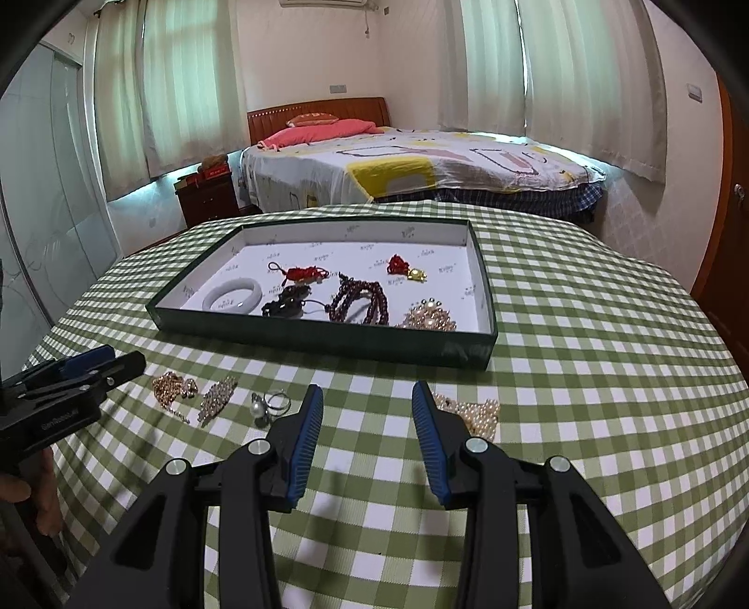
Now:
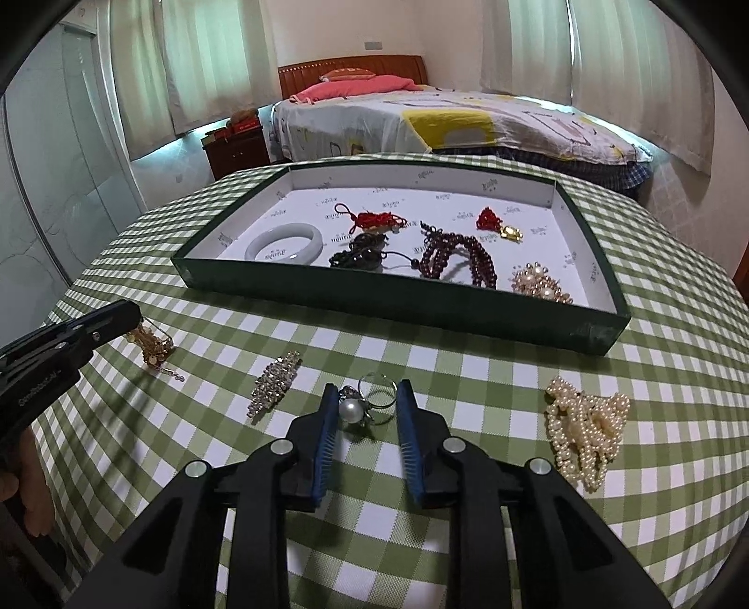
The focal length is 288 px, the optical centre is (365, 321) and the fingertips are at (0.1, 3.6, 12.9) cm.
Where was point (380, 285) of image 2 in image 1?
[296, 328]
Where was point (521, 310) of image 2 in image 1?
[403, 339]
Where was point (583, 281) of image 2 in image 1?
[477, 309]
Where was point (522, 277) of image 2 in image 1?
[416, 312]
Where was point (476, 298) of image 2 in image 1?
[368, 333]
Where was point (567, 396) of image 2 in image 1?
[438, 404]
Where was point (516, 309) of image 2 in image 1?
[398, 339]
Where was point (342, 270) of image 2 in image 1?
[269, 317]
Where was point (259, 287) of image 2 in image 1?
[211, 330]
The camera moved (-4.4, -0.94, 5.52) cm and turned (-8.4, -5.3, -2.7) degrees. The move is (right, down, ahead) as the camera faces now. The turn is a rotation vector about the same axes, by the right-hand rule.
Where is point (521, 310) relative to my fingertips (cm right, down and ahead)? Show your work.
In image 1: (403, 339)
Lens distortion: too large to triangulate
Estimated depth ≈ 13.0 cm
Right of the camera ≈ 7.9 cm
Down from the camera ≈ -0.6 cm
From the fingertips = (right, down, depth) − fingertips = (7.9, -0.6, 13.0) − (0.1, 3.6, 12.9) = (7.8, -4.2, 0.1) cm
Between the fingers? no
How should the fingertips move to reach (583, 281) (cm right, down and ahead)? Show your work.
In image 1: (477, 309)
Lens distortion: too large to triangulate
Estimated depth ≈ 17.0 cm
Right of the camera ≈ 16.5 cm
Down from the camera ≈ -3.1 cm
From the fingertips = (right, down, depth) − fingertips = (16.5, -3.1, 17.0) − (0.1, 3.6, 12.9) = (16.4, -6.7, 4.1) cm
Between the fingers? no
